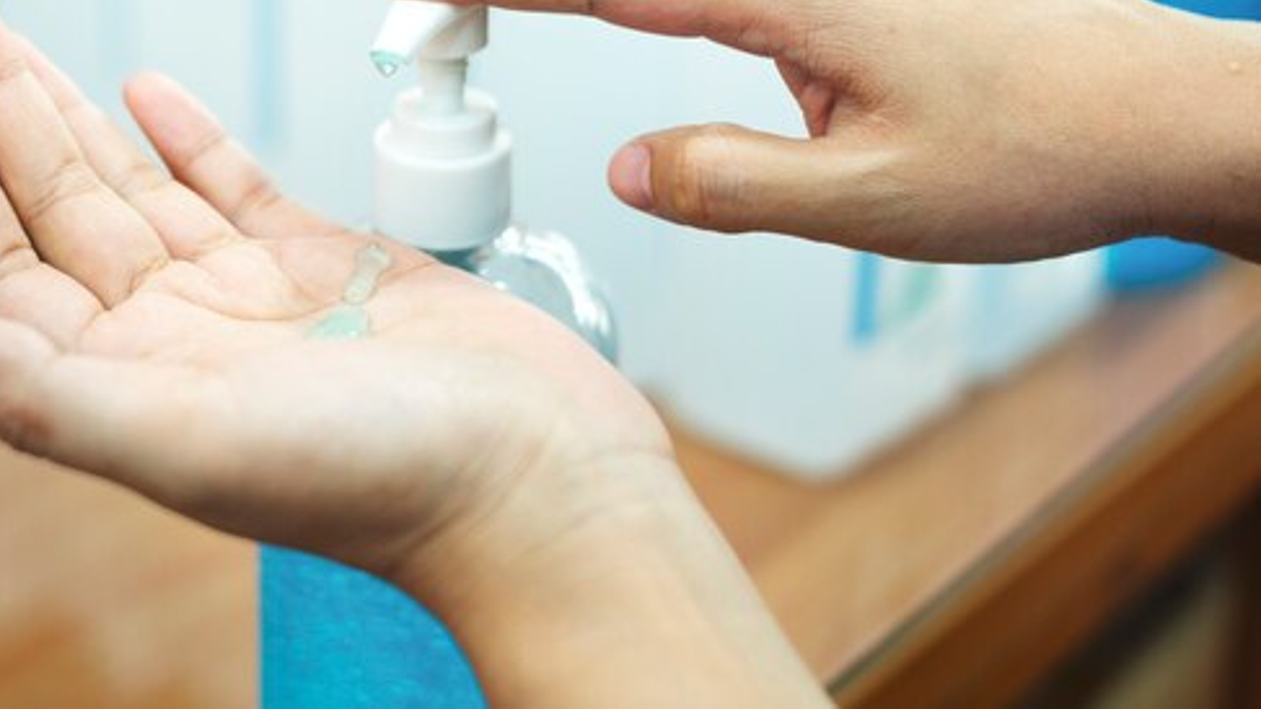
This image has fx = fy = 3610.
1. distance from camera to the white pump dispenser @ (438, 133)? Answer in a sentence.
Looking through the camera, the white pump dispenser @ (438, 133) is about 773 millimeters away.
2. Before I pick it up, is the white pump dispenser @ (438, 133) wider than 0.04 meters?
Nope
